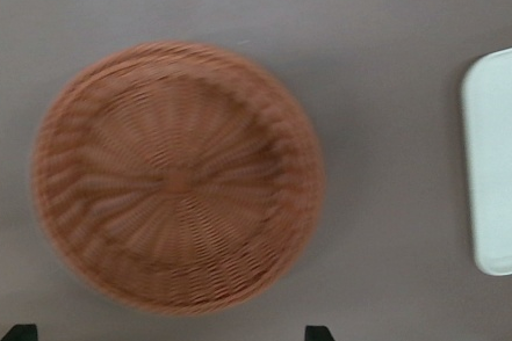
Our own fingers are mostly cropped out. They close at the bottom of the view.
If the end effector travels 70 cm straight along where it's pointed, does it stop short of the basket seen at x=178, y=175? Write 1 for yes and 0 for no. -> 0
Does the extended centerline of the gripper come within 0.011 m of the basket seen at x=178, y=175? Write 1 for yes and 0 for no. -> 0
